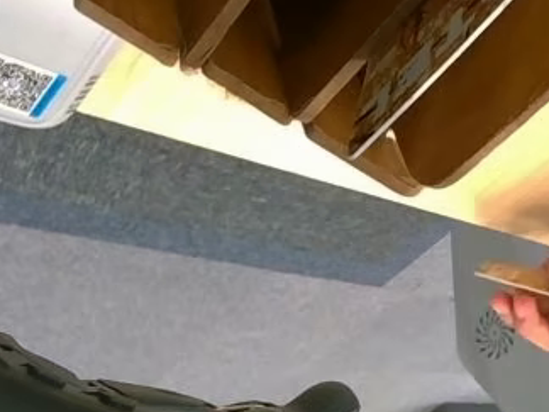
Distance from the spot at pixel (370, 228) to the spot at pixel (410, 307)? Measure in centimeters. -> 58
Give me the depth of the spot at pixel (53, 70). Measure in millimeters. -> 240
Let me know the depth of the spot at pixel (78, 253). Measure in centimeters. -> 183
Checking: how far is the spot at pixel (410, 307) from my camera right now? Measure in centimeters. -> 238
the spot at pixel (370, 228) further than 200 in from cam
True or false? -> false
